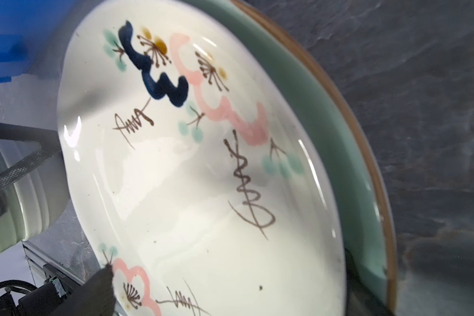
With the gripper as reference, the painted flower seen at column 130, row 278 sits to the left.
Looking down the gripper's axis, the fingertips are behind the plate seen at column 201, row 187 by 5 centimeters.
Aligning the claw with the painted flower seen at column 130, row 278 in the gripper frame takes 7 centimeters to the left and 8 centimeters down.
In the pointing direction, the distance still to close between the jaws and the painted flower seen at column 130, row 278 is 6 centimeters.
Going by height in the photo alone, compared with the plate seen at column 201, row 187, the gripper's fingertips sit lower.
